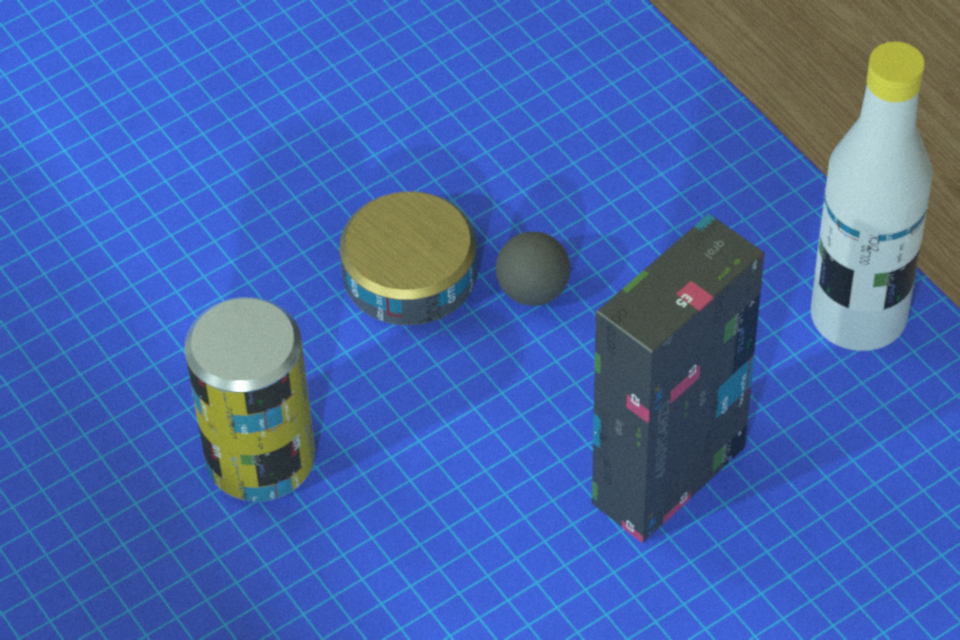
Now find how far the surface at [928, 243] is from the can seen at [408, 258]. 1.06 meters
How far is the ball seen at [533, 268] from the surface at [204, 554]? 0.27 meters
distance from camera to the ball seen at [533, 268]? 1.68 meters
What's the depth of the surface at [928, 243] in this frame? 2.64 meters
